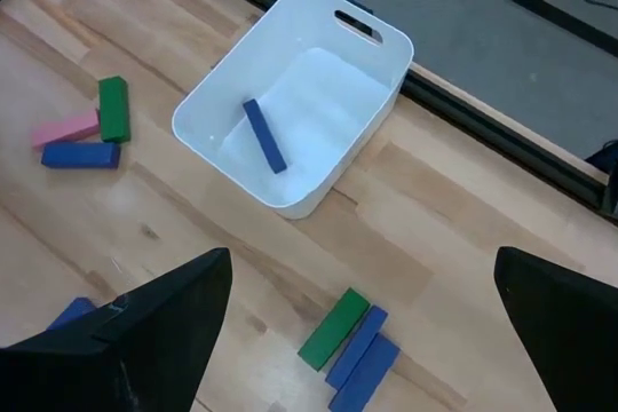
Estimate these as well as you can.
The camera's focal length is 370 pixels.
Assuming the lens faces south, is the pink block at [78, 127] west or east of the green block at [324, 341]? east
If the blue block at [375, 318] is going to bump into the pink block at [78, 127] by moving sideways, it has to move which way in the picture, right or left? left
